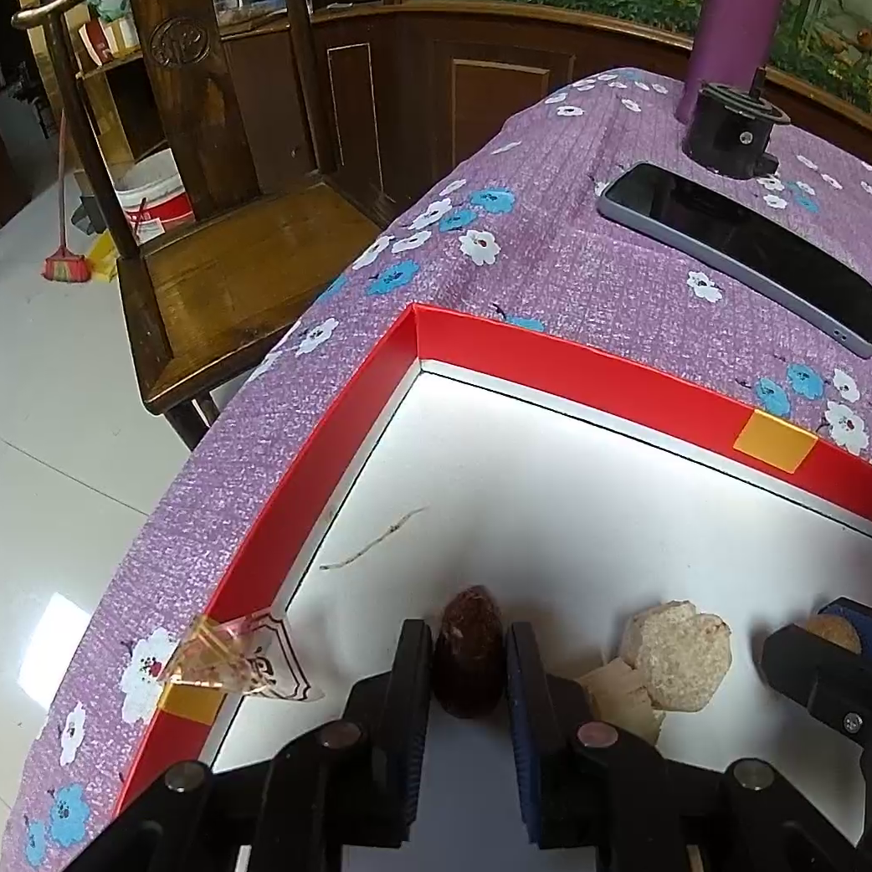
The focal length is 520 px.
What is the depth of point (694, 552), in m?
0.14
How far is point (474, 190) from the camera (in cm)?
22.1
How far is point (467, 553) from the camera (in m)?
0.14
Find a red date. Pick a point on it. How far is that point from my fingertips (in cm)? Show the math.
Where the fingertips would meet: at (466, 637), depth: about 13.1 cm
Red date: at (468, 661), depth: about 11.4 cm
Ahead = object depth - fingertip depth = 11.4 - 13.1 = -1.7 cm
Right of the fingertips: about 0.0 cm
Down from the fingertips: about 0.1 cm
Distance = sqrt(ahead^2 + right^2 + down^2) = sqrt((-1.7)^2 + 0.0^2 + 0.1^2) = 1.7 cm
